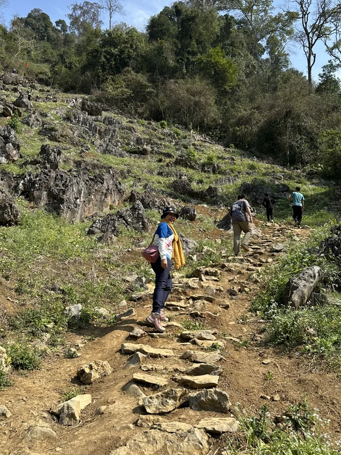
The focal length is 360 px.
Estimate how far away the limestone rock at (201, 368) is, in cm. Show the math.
Opposite edges: (184, 371), (222, 370)
True span ≈ 36.6 cm
Apparent span = √((222 - 184)² + (371 - 370)²) = 38 px
Depth = focal length × true span / apparent span = 360 × 36.6 / 38 = 346.7 cm
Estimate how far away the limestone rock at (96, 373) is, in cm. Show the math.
Opposite edges: (78, 379), (109, 364)
True span ≈ 36.1 cm
Apparent span = √((109 - 78)² + (379 - 364)²) = 34 px
Depth = focal length × true span / apparent span = 360 × 36.1 / 34 = 382.2 cm
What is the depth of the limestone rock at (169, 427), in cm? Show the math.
Opposite edges: (151, 427), (192, 427)
True span ≈ 30.3 cm
Apparent span = 192 - 151 = 41 px
Depth = focal length × true span / apparent span = 360 × 30.3 / 41 = 266.0 cm
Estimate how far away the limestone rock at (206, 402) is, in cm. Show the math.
Opposite edges: (186, 397), (230, 401)
True span ≈ 35.1 cm
Apparent span = √((230 - 186)² + (401 - 397)²) = 44 px
Depth = focal length × true span / apparent span = 360 × 35.1 / 44 = 287.2 cm
